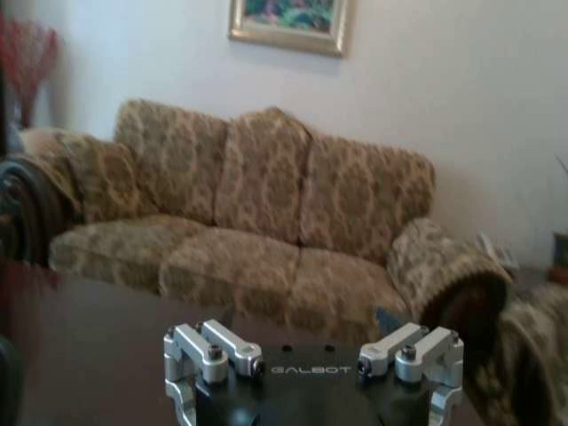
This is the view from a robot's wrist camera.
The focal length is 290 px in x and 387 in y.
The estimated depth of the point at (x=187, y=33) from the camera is 2.04 metres.
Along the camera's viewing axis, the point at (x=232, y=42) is 2.02 metres out.
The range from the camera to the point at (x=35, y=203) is 1.32 metres.
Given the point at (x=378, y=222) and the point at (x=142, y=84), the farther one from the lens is the point at (x=142, y=84).
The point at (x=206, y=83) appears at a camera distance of 2.07 metres.
